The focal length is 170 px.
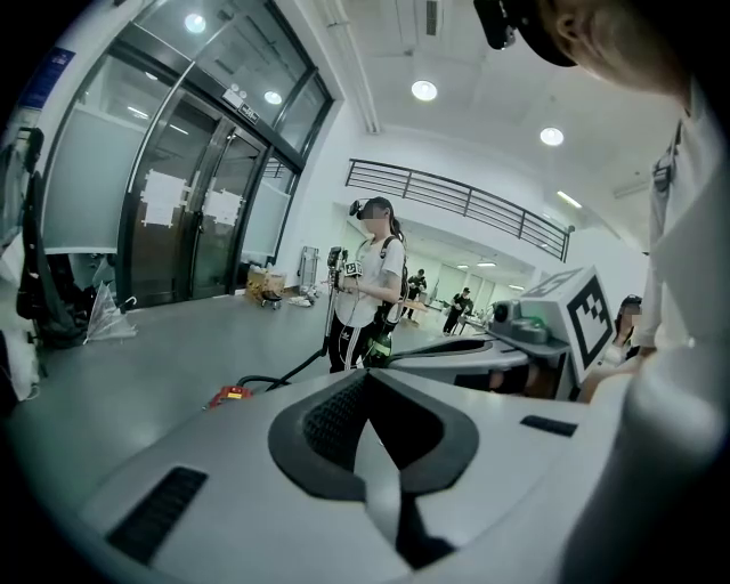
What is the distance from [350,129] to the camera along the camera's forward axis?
3.294 m

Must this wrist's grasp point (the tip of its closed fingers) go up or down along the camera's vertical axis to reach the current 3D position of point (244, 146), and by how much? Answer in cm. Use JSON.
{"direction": "up", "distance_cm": 203.0}

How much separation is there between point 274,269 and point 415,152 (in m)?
4.228

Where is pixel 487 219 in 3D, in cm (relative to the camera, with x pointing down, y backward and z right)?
(-159.3, -335.8, 282.8)

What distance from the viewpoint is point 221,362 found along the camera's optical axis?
46.84 inches

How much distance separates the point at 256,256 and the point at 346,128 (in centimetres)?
351.0

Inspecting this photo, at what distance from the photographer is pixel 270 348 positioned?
1.662 m

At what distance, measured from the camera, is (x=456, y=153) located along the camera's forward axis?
10.756 ft

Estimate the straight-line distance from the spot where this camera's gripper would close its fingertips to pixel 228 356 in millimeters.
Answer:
1842

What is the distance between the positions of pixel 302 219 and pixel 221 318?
2.334m

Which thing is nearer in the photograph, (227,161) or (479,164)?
(227,161)

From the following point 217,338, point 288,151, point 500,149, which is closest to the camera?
point 217,338

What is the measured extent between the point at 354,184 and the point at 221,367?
14.607 ft

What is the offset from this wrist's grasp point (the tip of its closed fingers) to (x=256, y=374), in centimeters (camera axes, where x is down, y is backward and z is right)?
(69.7, -113.4, -95.5)

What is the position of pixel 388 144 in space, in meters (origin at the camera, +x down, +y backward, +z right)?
(-3.704, -3.649, 0.578)

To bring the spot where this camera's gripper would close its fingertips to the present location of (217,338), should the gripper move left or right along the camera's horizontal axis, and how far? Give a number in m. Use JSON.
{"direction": "left", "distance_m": 1.565}

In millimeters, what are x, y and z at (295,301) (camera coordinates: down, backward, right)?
(260, -3102, -1317)

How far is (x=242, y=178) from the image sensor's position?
1917 millimetres

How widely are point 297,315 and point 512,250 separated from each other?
4.742 metres

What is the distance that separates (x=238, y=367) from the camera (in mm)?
1228

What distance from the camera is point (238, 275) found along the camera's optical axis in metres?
2.542

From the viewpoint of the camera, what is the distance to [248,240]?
2478mm

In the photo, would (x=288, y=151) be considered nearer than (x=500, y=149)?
Yes

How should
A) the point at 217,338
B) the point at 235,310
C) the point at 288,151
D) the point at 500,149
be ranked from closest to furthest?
the point at 217,338
the point at 235,310
the point at 288,151
the point at 500,149

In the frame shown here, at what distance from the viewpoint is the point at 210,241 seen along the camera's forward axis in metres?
1.845

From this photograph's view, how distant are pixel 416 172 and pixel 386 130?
62.22 inches
